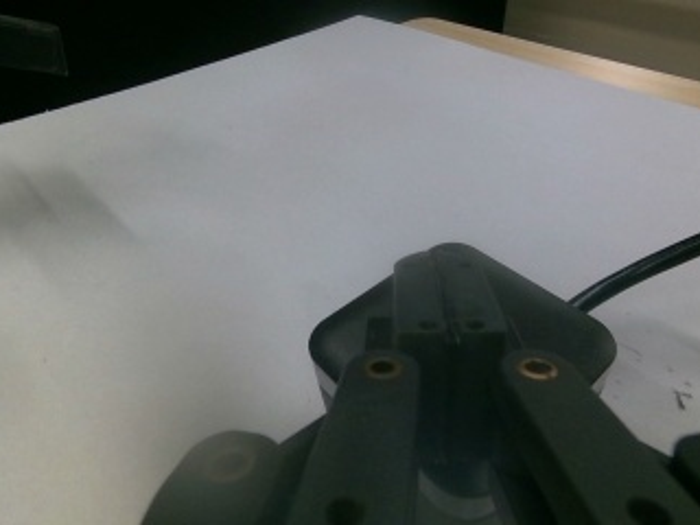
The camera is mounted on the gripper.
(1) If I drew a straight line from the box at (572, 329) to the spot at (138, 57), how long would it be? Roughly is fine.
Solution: roughly 78cm
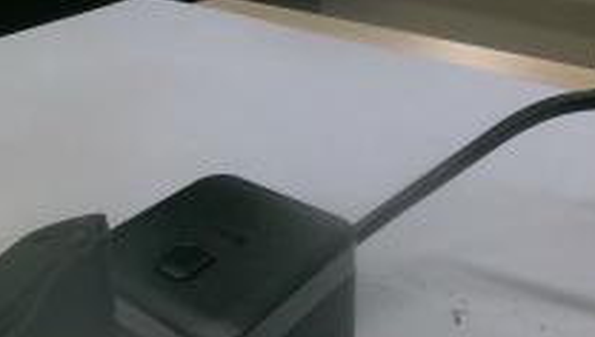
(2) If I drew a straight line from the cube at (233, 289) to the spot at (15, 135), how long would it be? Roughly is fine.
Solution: roughly 27cm
